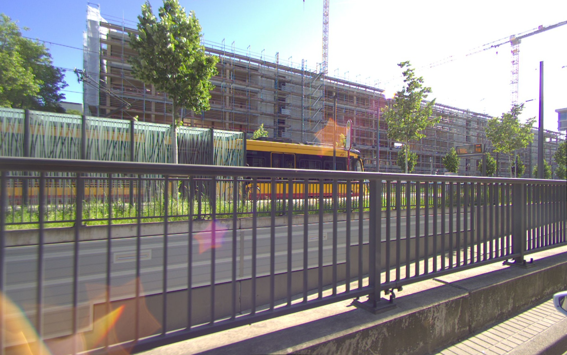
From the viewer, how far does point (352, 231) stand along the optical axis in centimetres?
962

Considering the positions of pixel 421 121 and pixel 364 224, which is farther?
pixel 421 121

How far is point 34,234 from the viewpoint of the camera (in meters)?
5.53

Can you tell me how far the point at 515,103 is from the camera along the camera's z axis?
18012 mm

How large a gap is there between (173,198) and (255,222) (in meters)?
2.38

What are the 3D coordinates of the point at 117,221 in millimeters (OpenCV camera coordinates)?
(-3785, 901, 6523)

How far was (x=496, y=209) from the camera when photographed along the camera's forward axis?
123 inches

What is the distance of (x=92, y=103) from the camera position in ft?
117

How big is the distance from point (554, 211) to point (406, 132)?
31.1 ft

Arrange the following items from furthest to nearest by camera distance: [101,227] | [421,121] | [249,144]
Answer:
[249,144] > [421,121] > [101,227]

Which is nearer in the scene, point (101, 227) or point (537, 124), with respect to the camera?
point (101, 227)

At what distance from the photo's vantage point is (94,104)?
35.8 m

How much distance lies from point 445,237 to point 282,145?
28.8ft

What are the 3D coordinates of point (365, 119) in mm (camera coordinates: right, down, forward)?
(19378, -13870, 70543)

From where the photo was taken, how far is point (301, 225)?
8602 mm

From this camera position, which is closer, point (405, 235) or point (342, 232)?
point (342, 232)

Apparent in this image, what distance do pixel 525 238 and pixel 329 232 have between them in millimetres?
5769

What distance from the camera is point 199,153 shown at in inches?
385

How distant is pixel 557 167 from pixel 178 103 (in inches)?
3180

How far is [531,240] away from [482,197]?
53.1 inches

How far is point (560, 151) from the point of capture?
23693mm

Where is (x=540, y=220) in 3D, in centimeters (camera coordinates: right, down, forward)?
(342, 52, 390)

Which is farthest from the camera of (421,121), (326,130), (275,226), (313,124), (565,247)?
(326,130)
